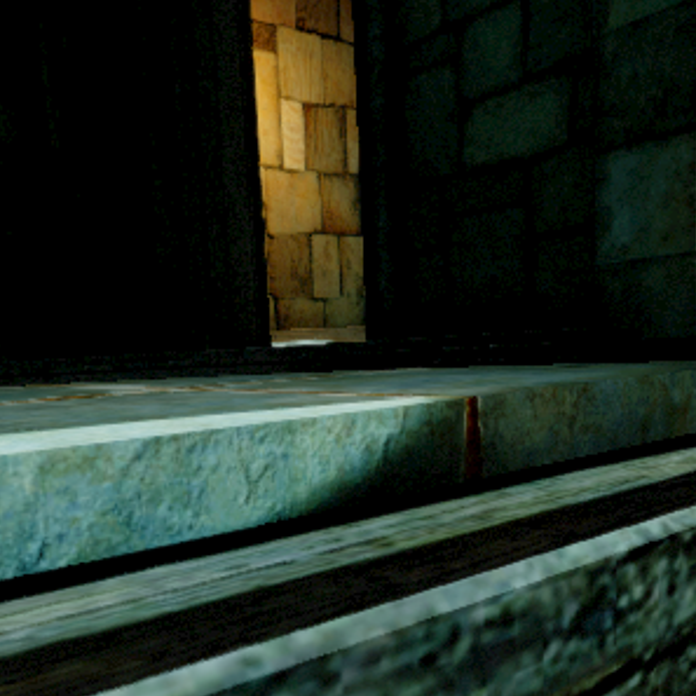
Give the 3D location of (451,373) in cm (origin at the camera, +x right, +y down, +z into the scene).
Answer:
(36, 11, 267)

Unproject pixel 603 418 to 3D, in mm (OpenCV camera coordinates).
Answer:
(614, 182, 1861)

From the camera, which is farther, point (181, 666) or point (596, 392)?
point (596, 392)

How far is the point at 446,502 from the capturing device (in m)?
1.35

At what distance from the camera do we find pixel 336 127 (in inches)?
364

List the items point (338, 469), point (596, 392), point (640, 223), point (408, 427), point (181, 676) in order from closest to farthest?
point (181, 676) < point (338, 469) < point (408, 427) < point (596, 392) < point (640, 223)

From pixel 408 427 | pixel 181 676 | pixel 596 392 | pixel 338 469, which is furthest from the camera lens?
pixel 596 392

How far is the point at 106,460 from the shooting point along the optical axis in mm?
1073

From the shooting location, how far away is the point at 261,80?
28.2 feet

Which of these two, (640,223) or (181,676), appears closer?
(181,676)

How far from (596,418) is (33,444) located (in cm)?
130

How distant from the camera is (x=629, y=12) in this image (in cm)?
286

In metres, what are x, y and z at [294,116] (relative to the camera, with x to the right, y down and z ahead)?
(-0.63, -2.55, 8.86)

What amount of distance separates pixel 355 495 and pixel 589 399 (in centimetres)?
73

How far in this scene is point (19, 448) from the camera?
104 cm

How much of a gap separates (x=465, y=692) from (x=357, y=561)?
0.22 meters

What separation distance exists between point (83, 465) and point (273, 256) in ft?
25.1

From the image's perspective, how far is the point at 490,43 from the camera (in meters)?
3.40

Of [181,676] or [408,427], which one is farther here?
[408,427]

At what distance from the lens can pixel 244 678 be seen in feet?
2.26

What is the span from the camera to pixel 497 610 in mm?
919

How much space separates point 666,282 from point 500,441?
1425mm

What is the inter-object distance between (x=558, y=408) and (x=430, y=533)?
0.72 m
